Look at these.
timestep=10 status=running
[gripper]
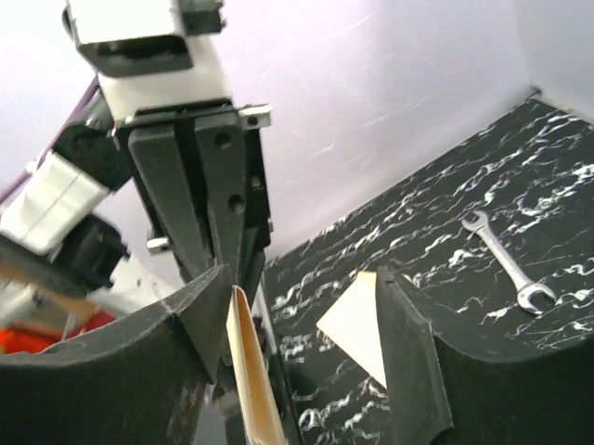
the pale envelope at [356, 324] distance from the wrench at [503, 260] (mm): 259
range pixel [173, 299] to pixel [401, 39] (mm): 773
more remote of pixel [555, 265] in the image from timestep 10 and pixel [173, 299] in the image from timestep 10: pixel [555, 265] in the image from timestep 10
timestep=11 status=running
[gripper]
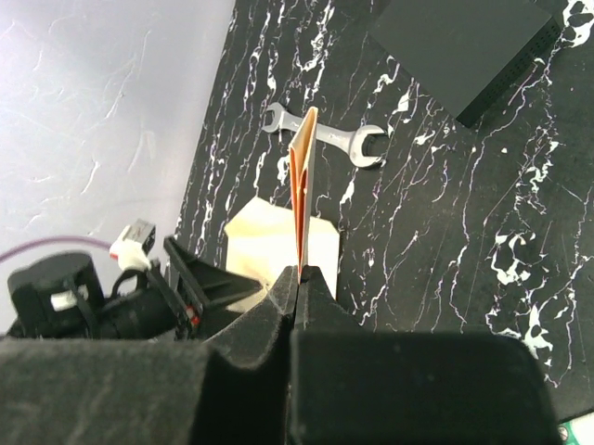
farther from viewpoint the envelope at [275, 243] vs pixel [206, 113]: pixel [206, 113]
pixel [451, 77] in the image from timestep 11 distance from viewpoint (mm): 343
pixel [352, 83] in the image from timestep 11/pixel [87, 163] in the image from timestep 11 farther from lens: pixel [87, 163] in the image from timestep 11
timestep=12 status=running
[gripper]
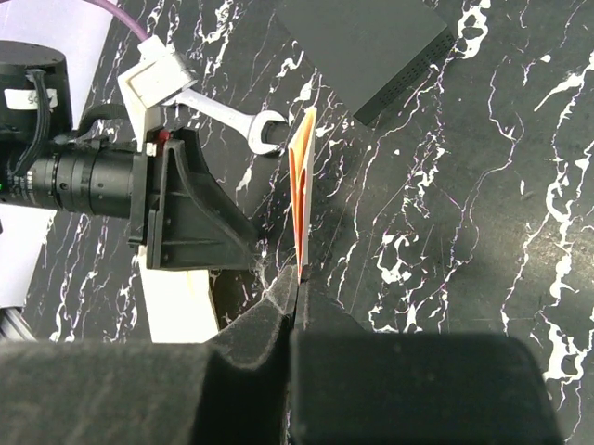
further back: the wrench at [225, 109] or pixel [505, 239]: wrench at [225, 109]
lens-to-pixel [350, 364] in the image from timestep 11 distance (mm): 32
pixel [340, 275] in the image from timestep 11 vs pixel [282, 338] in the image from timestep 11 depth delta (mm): 353
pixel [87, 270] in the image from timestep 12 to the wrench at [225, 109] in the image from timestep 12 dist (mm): 317
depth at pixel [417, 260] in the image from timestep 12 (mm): 314
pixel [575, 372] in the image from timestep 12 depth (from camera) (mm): 244
